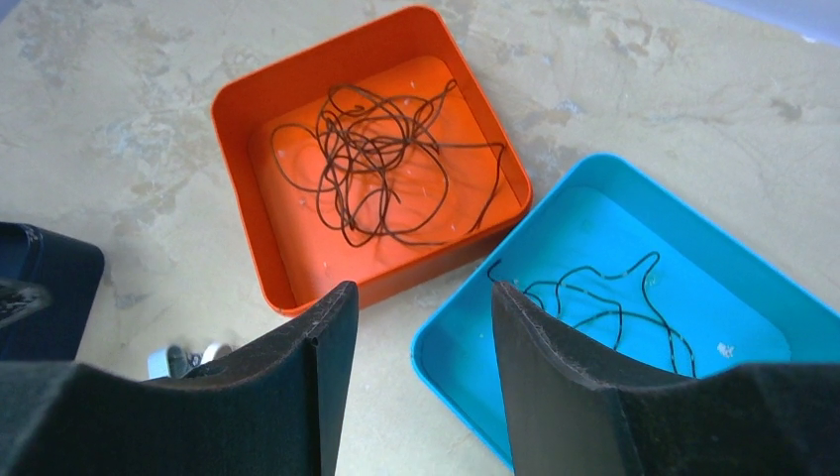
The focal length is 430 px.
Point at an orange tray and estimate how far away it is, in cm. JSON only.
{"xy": [397, 57], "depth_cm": 36.0}
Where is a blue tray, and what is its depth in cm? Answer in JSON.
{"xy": [748, 317], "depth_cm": 28.5}
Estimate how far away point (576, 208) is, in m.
0.32
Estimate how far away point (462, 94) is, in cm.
35.6
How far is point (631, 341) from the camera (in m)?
0.29
